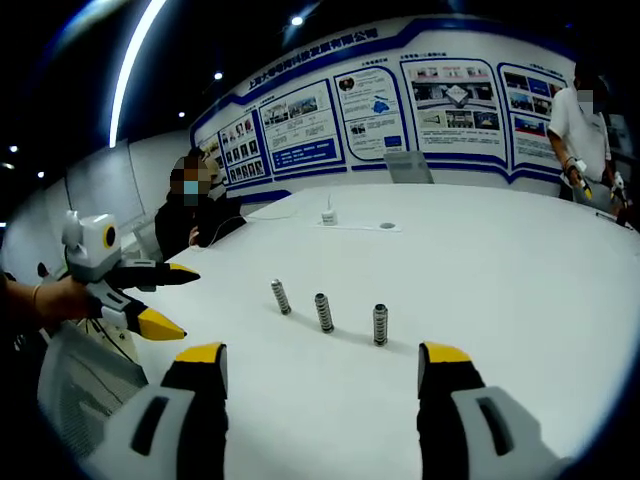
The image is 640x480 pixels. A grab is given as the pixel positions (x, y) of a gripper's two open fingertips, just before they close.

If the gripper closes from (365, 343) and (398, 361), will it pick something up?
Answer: No

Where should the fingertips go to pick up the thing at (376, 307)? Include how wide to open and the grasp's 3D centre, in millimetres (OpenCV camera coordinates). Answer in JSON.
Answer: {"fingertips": [[363, 327], [396, 326]], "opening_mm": 37, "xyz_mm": [63, 89, 218]}

